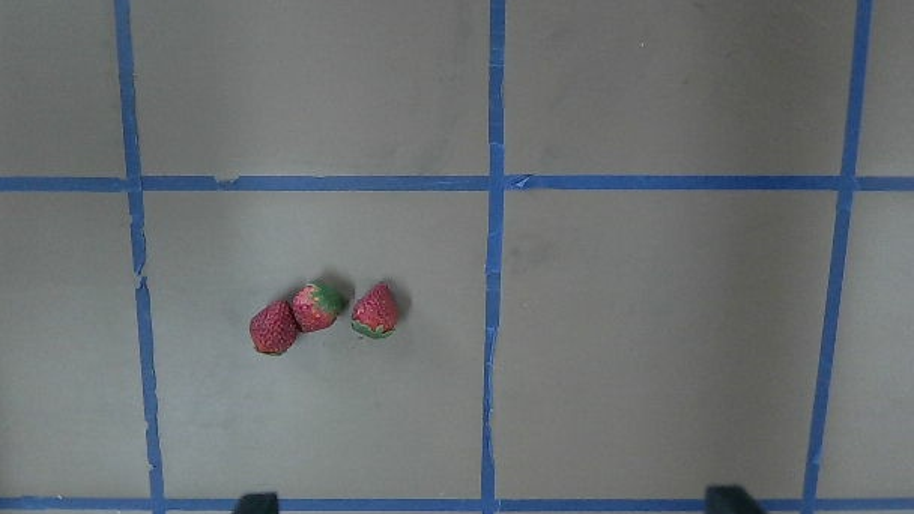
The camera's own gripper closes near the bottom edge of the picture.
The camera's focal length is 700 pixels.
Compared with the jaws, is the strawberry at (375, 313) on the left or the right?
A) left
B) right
A
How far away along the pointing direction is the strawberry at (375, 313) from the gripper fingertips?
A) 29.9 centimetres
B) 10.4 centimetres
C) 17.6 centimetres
A
